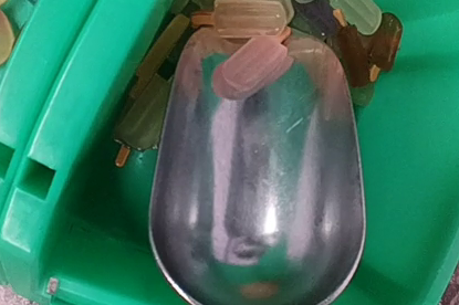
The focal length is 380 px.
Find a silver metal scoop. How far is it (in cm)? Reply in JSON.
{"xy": [258, 210], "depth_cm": 11.0}
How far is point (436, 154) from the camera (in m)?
0.130
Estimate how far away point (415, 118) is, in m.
0.142
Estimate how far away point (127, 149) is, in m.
0.142
